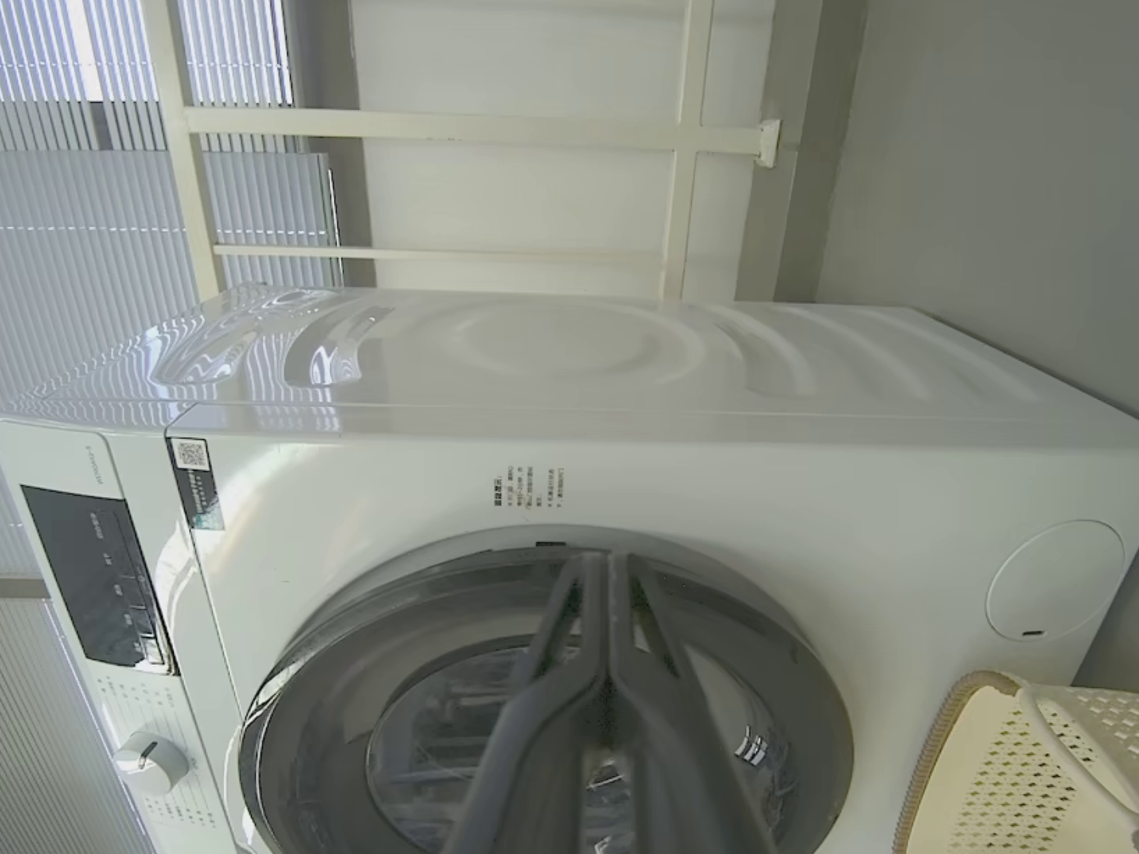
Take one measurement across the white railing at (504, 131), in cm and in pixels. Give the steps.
Physical size ≈ 95.1 cm
Endpoints: (166, 131), (777, 131)
Apparent size = 777 − 166 = 611 px
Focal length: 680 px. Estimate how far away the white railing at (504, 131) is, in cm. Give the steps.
Depth = focal length × physical size ÷ apparent size = 680 × 95.1 ÷ 611 = 105.8 cm
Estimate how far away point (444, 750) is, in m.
0.552
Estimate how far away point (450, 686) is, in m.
0.506
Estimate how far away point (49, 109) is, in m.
1.076
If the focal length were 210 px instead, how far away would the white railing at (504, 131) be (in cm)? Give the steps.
Depth = focal length × physical size ÷ apparent size = 210 × 95.1 ÷ 611 = 32.7 cm
